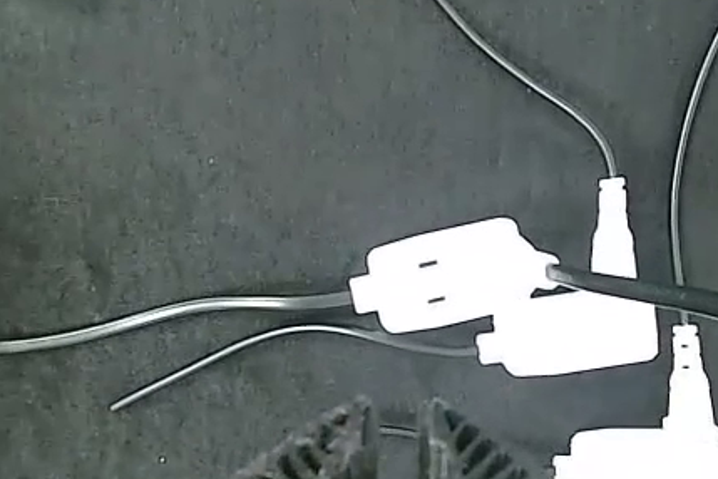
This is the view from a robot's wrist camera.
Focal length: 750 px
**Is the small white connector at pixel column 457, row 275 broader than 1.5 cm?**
yep

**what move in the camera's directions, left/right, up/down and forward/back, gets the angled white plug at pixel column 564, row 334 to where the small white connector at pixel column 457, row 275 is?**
left 3.6 cm, then up 1.9 cm, then back 0.6 cm

